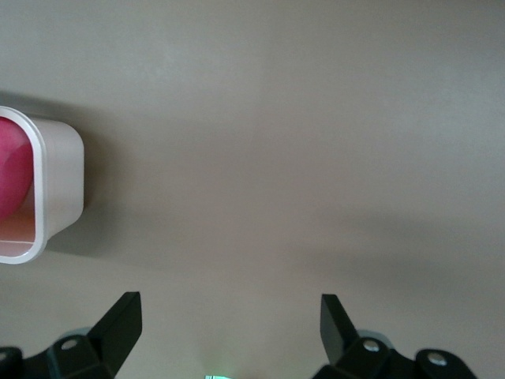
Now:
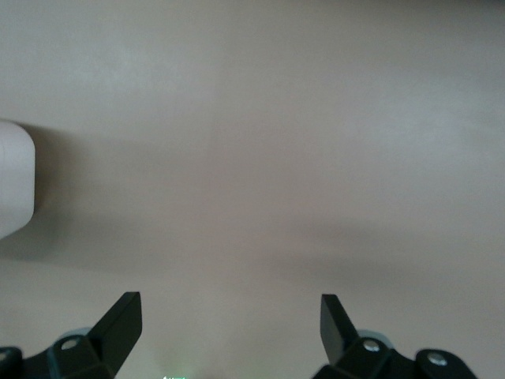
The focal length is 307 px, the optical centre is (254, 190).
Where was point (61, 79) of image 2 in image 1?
[108, 77]
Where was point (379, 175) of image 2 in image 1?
[441, 171]
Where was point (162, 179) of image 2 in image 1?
[206, 176]
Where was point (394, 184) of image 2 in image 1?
[459, 181]
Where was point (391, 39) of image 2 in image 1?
[460, 15]
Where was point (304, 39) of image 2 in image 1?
[357, 23]
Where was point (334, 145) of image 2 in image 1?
[390, 138]
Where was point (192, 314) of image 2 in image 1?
[235, 314]
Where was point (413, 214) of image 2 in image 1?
[481, 214]
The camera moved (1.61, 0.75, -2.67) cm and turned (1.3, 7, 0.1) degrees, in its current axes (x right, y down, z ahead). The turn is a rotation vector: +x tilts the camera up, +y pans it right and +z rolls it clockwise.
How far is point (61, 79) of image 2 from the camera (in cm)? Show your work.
Same point in image 1: (108, 77)
Lens distortion: small
Without the rotation = (108, 77) rotated by (-1.3, -7, -0.1) degrees = (60, 78)
Shift in x = 60 - 61 = -1 px, too small to triangulate
Depth ≈ 53.0 cm
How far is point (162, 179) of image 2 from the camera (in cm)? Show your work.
Same point in image 1: (206, 176)
Lens distortion: small
Without the rotation = (206, 176) rotated by (-1.3, -7, -0.1) degrees = (167, 183)
Shift in x = 167 - 162 = 5 px, too small to triangulate
Depth ≈ 56.9 cm
